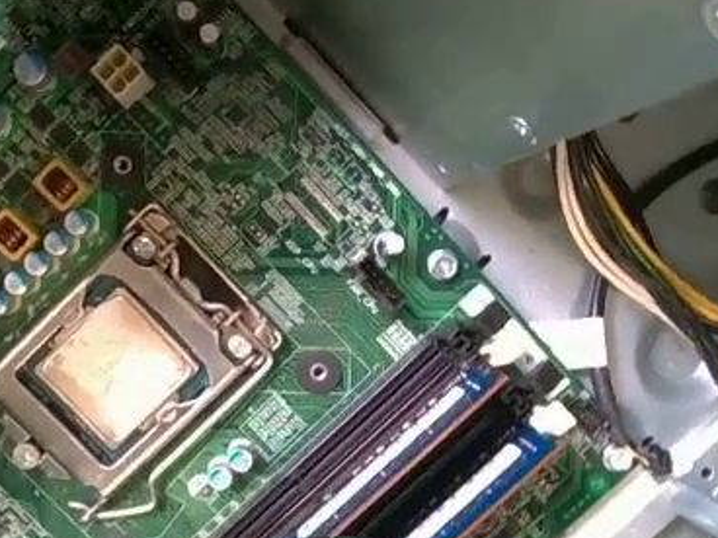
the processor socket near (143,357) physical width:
0.067 metres
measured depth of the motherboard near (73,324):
0.200 metres
